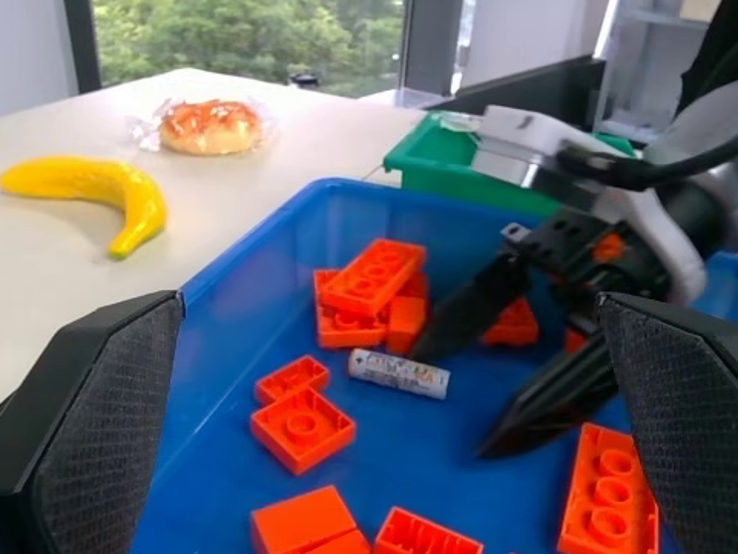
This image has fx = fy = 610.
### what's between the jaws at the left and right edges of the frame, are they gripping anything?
The jaws are open and aren't gripping anything.

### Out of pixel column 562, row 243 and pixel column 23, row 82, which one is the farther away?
pixel column 23, row 82

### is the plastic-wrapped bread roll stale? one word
Unknown

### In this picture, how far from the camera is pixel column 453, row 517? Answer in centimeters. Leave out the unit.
22.3

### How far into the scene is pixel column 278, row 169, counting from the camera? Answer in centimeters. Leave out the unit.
54.5

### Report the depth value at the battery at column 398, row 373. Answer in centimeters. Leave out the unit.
28.0

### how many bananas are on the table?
Just one.

